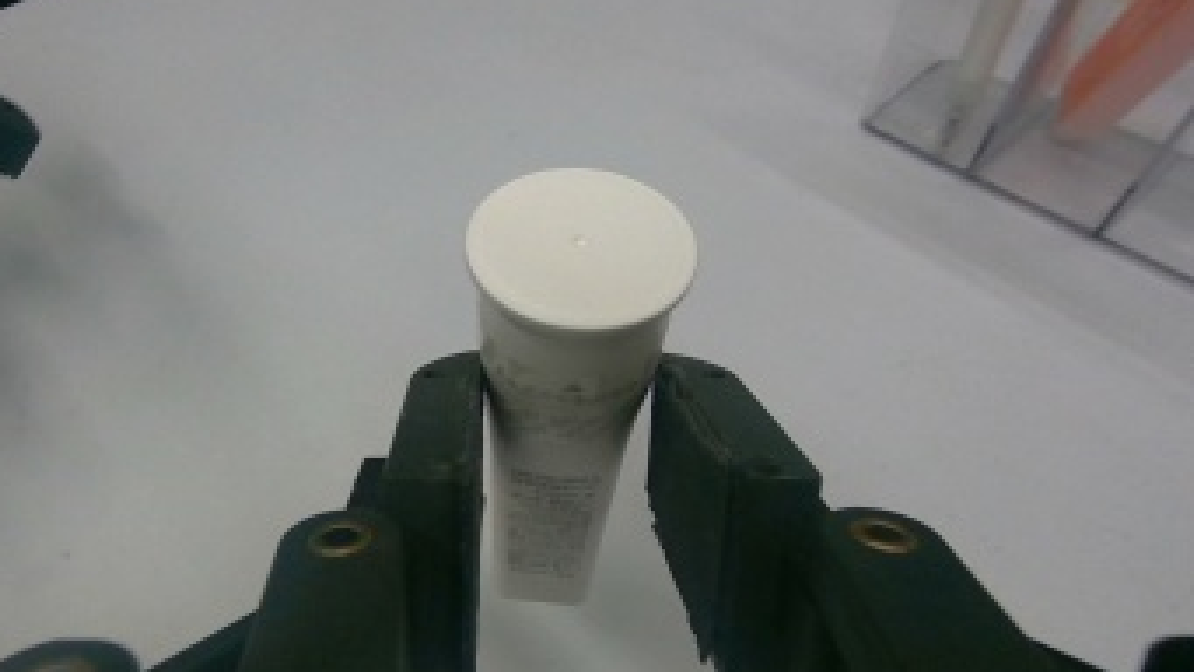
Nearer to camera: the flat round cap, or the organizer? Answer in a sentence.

That would be the flat round cap.

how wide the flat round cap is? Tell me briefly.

roughly 1.0 inches

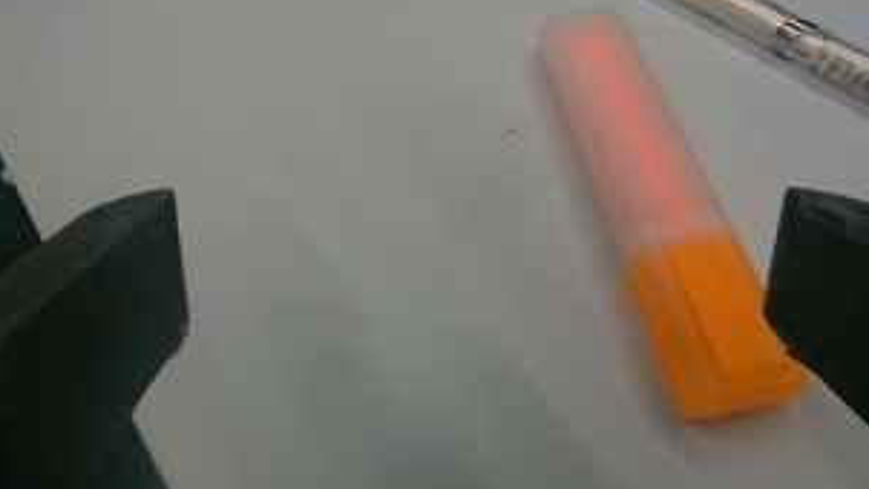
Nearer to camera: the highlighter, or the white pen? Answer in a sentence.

That would be the highlighter.

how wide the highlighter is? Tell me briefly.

roughly 1.1 inches

